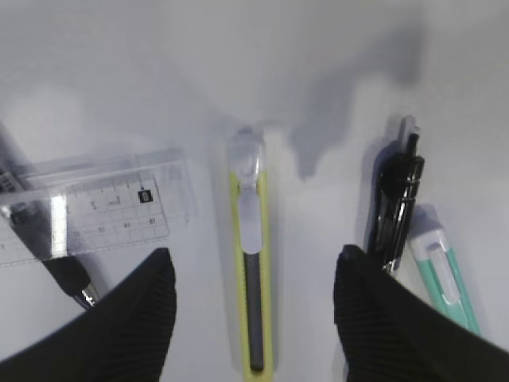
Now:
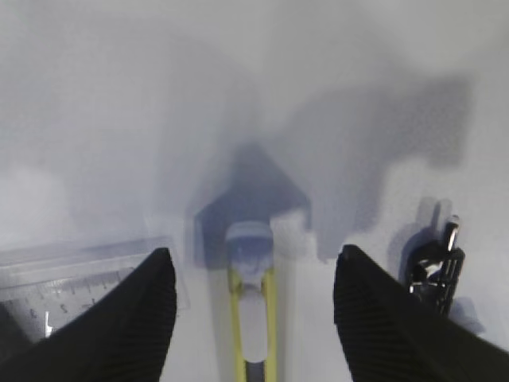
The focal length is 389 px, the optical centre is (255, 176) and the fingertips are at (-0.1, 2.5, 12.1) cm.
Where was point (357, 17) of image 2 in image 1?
out of view
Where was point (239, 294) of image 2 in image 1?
[238, 193]
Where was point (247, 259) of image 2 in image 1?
[244, 165]
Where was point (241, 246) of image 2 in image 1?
[238, 152]
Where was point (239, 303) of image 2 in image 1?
[238, 201]
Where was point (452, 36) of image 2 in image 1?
out of view
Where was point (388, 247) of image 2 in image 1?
[362, 159]
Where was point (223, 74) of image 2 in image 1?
out of view
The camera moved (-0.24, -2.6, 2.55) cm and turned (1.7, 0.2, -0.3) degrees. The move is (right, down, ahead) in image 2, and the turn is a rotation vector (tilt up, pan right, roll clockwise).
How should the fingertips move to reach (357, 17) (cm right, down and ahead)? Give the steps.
Same point in image 1: out of view, so can't triangulate
Depth ≈ 10.8 cm
Right of the camera = (x - centre x) × depth / focal length = (357 - 255) × 10.8 / 389 = 2.8 cm
Down from the camera = (y - centre y) × depth / focal length = (17 - 176) × 10.8 / 389 = -4.4 cm
Offset = (right, down, depth) - fingertips = (2.8, -4.4, 10.8) - (-0.1, 2.5, 12.1) = (2.9, -6.9, -1.3) cm
Between the fingers? no
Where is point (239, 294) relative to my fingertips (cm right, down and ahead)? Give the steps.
Same point in image 1: (238, 193)
Lens distortion: small
Without the rotation = (238, 193) rotated by (-1.7, -0.2, 0.3) degrees = (236, 204)
Disparity in y = 204 - 294 = -90 px
Pixels from centre = 204 - 176 = 28 px
Depth = (focal length × move down - pixels from centre × move ahead) / disparity = (389 × (-2.6) - 28 × 2.55) / (-90) = (-1011.4 - 71.4) / (-90) = -1082.8 / (-90) = 12.0 cm
Right of the camera = (x - centre x) × depth / focal length = (239 - 255) × 12.0 / 389 = -0.5 cm
Down from the camera = (y - centre y) × depth / focal length = (294 - 176) × 12.0 / 389 = 3.6 cm
Offset = (right, down, depth) - fingertips = (-0.5, 3.6, 12.0) - (-0.1, 2.5, 12.1) = (-0.4, 1.1, -0.1) cm
Between the fingers? yes
